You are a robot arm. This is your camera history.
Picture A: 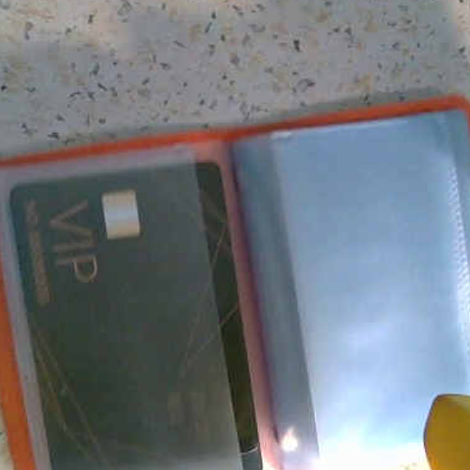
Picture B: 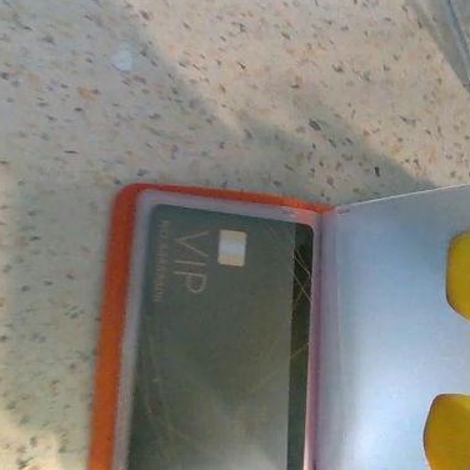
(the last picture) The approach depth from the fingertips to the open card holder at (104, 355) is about 4.8 centimetres.
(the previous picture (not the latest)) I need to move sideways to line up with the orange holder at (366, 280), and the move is 5.0 centimetres to the right.
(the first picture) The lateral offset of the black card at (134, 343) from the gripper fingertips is 1.3 centimetres to the left.
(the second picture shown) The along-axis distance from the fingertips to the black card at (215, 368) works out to 4.5 centimetres.
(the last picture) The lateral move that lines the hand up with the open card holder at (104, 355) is 2.4 centimetres to the left.
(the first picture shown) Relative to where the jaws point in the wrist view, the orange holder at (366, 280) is 0.2 centimetres up.
